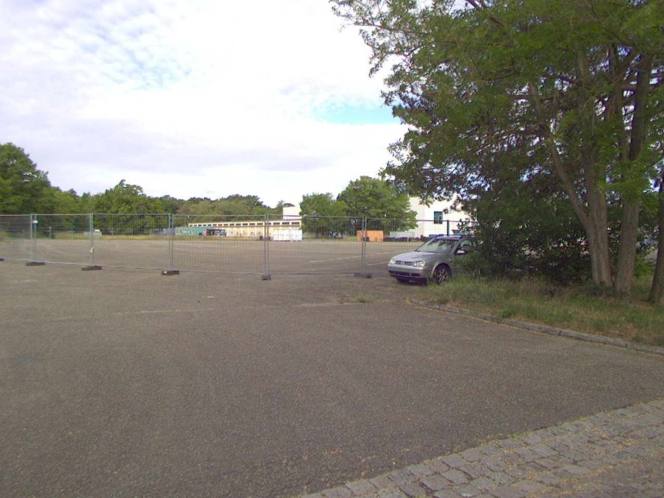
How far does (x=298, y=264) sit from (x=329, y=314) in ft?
41.2

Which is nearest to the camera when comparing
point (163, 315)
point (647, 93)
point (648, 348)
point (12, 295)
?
point (647, 93)

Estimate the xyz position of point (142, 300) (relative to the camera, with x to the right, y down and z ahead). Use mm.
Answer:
(-3973, 1027, 10429)

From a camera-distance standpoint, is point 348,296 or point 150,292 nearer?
point 150,292

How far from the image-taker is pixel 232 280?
14529 millimetres

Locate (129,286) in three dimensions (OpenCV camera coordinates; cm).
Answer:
(-509, 91, 1246)

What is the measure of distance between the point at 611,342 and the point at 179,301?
25.0 ft

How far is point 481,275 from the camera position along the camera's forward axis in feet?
39.1

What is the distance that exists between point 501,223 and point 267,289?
569cm

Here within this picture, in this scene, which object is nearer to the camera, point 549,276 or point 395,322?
point 395,322

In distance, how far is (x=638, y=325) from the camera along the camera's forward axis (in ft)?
27.3

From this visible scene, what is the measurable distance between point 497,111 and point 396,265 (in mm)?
5596

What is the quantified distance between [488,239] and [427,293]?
7.94 feet

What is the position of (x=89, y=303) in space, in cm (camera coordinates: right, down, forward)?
(-473, 103, 962)

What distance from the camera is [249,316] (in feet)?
29.2

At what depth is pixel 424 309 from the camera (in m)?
10.5

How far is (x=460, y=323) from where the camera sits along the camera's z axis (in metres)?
8.97

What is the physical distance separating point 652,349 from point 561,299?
2942mm

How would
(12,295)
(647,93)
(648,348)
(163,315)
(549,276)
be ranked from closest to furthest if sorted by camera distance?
1. (647,93)
2. (648,348)
3. (163,315)
4. (12,295)
5. (549,276)

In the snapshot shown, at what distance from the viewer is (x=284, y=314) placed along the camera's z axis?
9.19 meters

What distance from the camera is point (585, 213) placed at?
11.1m

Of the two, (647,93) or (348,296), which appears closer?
(647,93)

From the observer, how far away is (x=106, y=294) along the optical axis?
1106cm
